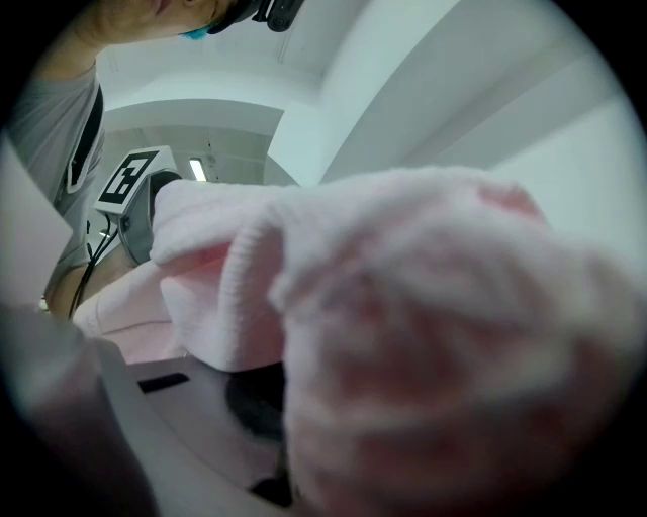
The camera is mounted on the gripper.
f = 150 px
Roughly how far is the spot at (416, 147) from the spot at (385, 127) in the actual scene, in centimetres? -> 9.3 cm
Do you think the spot at (290, 163) or the spot at (416, 147) is closer to the camera? -> the spot at (416, 147)
Distance of the spot at (227, 159) from the lens, in centimetres? -> 193.4 cm
What is the distance between the camera and the spot at (227, 178), in centimetres? -> 240.6 cm
Find the distance between the spot at (227, 178) and the spot at (394, 143). In centimetres, please. -> 310.0 cm
